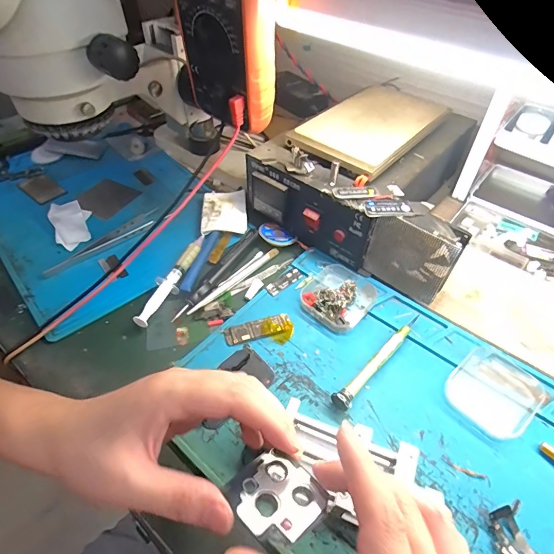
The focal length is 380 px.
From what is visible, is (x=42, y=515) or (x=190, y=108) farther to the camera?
(x=42, y=515)

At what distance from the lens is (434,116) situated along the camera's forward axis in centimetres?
46.1

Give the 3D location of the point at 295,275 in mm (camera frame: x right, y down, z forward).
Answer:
(20, -2, 416)

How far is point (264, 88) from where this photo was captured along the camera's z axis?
0.330 m

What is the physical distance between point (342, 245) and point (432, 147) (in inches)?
6.46

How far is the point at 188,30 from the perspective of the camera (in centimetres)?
32.2

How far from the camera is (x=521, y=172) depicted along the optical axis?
53.4cm

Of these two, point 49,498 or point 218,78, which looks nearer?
point 218,78

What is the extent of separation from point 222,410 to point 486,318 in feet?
0.999

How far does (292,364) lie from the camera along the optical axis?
1.134ft

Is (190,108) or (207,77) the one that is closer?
(207,77)

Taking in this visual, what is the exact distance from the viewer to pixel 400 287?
406 mm

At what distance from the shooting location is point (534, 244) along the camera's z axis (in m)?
0.453

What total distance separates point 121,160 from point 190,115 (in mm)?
148

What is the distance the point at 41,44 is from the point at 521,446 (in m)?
0.492

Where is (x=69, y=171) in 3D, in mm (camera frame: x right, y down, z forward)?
(-297, -151, 546)

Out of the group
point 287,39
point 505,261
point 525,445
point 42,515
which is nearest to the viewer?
point 525,445

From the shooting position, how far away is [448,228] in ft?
1.139

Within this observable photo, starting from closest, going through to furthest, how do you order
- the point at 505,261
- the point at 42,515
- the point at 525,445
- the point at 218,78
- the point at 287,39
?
the point at 525,445 < the point at 218,78 < the point at 505,261 < the point at 287,39 < the point at 42,515

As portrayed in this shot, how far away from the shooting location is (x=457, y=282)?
0.419 m

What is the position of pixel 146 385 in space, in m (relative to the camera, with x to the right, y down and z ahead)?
(-0.076, 0.063, 0.223)

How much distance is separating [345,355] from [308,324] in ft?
0.155

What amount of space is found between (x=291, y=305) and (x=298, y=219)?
0.100m
